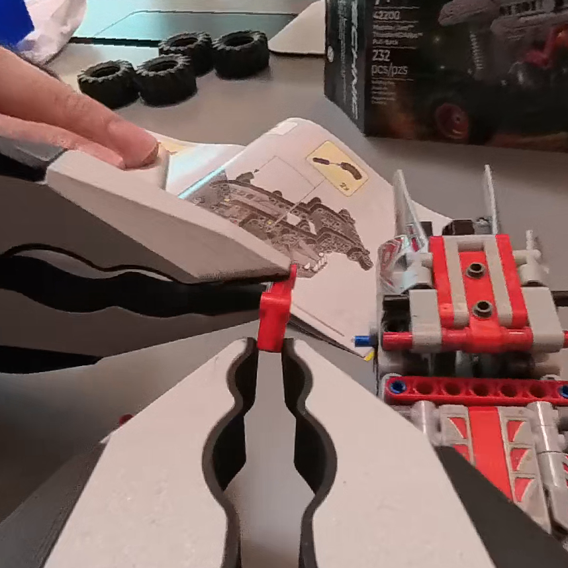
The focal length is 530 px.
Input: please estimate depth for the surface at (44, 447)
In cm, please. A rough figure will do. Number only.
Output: 24
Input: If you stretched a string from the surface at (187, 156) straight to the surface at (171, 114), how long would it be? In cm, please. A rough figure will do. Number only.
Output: 9
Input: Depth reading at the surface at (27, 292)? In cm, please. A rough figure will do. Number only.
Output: 16
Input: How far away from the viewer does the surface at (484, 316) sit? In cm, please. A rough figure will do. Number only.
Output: 16
